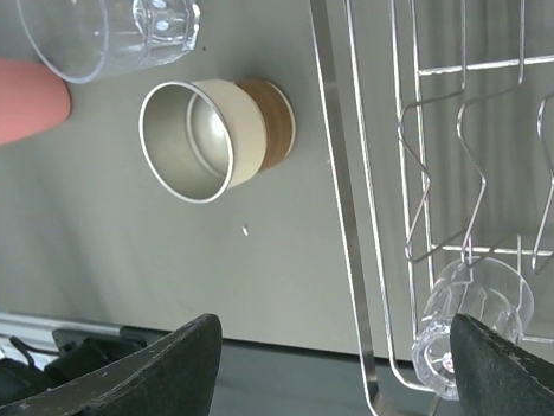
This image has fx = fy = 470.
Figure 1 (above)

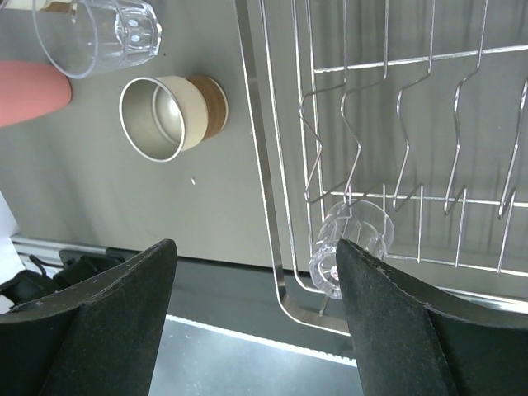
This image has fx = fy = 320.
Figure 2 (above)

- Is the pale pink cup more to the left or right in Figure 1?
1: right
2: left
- 2
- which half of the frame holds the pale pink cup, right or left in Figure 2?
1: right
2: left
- 2
